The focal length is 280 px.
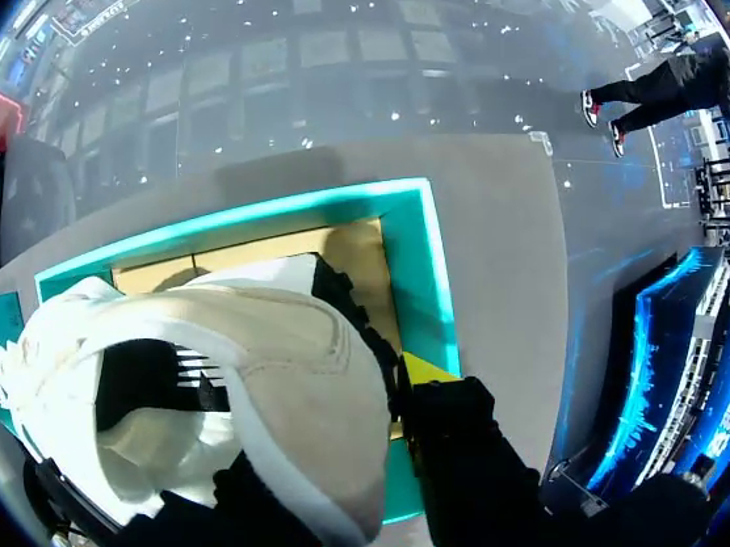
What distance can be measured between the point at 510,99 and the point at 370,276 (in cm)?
106.9

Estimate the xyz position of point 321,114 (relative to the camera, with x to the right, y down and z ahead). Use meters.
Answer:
(-0.131, -0.454, 0.701)

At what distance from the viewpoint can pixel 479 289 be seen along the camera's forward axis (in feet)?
1.063

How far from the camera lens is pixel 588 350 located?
1082mm

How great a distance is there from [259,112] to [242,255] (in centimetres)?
60.0

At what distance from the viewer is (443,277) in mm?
169

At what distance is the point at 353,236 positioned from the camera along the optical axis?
0.951ft

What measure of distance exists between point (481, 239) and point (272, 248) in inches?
9.56

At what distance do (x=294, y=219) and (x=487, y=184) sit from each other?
250 millimetres

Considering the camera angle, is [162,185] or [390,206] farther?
[162,185]

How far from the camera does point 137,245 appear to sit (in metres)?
0.139

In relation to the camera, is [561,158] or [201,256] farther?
[561,158]

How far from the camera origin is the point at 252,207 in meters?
0.147

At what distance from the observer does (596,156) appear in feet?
3.200

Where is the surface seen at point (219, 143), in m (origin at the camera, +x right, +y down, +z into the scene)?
(-0.377, -0.326, 0.588)

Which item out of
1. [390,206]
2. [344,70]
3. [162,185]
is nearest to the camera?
[390,206]

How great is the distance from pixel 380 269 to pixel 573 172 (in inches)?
48.35

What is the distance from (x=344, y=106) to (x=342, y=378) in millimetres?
853

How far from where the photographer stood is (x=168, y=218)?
0.869ft

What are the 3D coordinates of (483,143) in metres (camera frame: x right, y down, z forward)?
(0.154, -0.167, 0.309)

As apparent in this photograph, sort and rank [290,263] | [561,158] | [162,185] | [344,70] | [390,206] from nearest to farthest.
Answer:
[290,263] < [390,206] < [162,185] < [344,70] < [561,158]

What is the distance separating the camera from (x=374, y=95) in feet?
2.472

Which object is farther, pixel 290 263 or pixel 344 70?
pixel 344 70
